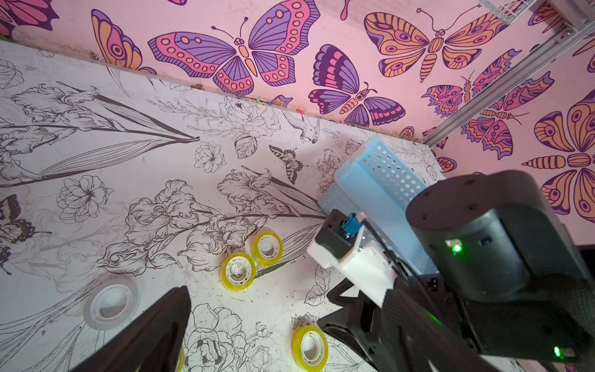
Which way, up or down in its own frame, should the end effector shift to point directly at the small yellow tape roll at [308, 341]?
Down.
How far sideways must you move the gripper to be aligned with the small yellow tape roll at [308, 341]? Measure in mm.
30 mm right.
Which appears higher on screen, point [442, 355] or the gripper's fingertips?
The gripper's fingertips.
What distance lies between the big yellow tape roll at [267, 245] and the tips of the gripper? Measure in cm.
25.2 cm.
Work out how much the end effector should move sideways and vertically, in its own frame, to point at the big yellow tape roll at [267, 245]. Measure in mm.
33 mm left / 152 mm down.
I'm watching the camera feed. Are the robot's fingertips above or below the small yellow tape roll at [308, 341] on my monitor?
Above.
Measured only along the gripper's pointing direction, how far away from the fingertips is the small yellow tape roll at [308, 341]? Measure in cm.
10.4 cm.
